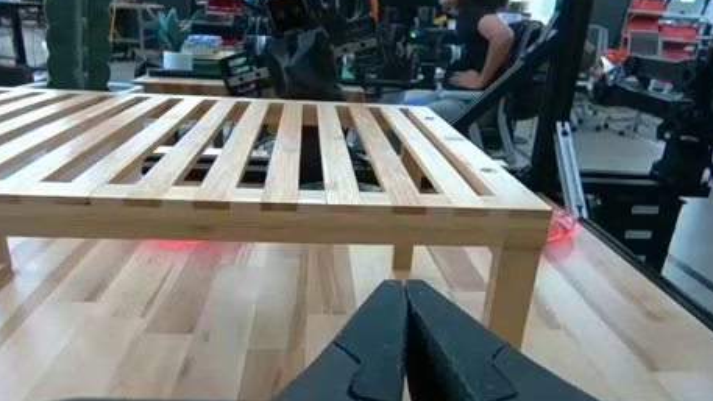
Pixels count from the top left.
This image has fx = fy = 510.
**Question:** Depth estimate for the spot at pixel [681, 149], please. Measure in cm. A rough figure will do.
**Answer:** 78 centimetres

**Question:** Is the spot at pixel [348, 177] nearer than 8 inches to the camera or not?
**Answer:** Nope

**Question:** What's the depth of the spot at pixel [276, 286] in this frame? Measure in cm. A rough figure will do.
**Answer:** 47 centimetres

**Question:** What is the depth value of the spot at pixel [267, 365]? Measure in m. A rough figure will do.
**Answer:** 0.37 metres

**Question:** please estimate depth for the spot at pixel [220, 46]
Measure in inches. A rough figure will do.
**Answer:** 90 inches

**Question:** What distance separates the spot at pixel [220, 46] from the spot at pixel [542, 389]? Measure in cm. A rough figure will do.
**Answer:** 241 centimetres

